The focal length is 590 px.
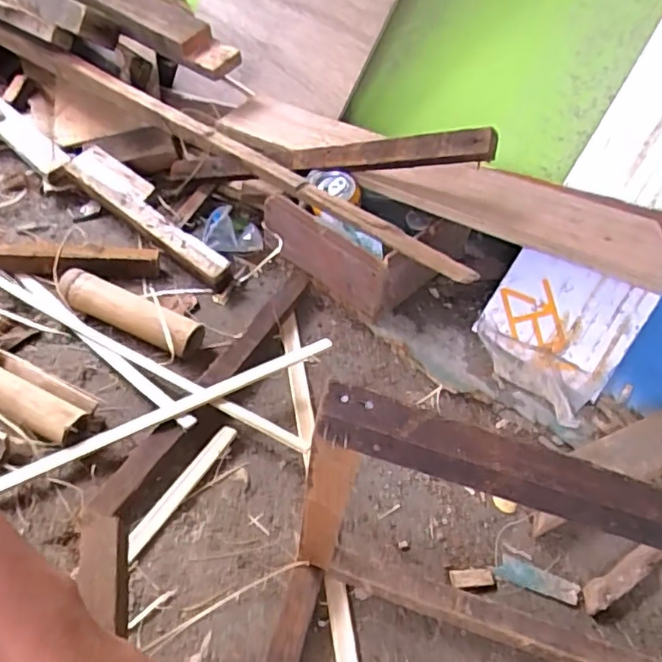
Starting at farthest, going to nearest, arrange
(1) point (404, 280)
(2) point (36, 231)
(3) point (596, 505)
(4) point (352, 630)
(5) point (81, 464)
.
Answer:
(2) point (36, 231) → (1) point (404, 280) → (5) point (81, 464) → (4) point (352, 630) → (3) point (596, 505)

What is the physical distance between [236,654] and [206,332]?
359 millimetres

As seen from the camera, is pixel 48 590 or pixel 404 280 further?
pixel 404 280

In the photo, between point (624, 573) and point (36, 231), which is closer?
point (624, 573)

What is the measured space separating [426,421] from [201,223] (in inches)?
25.01

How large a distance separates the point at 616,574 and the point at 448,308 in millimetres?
386

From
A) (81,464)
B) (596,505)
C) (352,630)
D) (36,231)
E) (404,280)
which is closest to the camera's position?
(596,505)

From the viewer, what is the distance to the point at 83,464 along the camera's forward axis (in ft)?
1.961

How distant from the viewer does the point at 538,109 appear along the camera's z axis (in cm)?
82.9

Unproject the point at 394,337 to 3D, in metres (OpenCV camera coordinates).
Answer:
(0.083, 0.008, 0.770)

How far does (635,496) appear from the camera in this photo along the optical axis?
1.009 ft

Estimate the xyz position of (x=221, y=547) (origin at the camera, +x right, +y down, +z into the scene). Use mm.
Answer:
(-106, 210, 568)

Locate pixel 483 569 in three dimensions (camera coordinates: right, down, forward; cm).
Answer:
(15.1, 23.6, 58.0)

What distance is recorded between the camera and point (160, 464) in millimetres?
604

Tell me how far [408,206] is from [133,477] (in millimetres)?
459

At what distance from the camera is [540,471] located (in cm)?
30.9

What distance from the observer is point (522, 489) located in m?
0.312

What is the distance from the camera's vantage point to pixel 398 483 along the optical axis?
2.060ft

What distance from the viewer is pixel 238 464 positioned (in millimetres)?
633

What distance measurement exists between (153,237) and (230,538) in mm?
423

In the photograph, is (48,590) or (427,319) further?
(427,319)

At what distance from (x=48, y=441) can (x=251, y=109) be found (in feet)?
1.875

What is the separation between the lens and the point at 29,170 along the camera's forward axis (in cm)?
89.3
